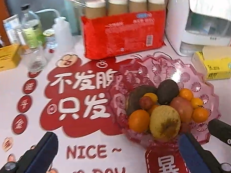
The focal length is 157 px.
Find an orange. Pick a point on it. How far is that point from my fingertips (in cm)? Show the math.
Where the fingertips would meet: at (116, 131), depth ≈ 13.1 cm
Orange: at (138, 120), depth ≈ 28.9 cm
Forward = object depth - fingertip depth = 28.9 - 13.1 = 15.8 cm
Right of the fingertips ≈ 4.2 cm
Down from the fingertips ≈ 2.0 cm
Straight-line distance = √(forward² + right² + down²) = √(15.8² + 4.2² + 2.0²) = 16.5 cm
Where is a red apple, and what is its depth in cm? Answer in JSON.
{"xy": [182, 108], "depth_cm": 32.0}
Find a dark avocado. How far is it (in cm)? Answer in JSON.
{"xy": [167, 88], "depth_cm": 36.2}
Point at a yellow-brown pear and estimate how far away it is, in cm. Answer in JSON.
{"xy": [165, 122], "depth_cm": 27.4}
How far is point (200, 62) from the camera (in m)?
0.445
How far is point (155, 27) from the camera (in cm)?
46.7
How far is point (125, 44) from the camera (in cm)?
48.1
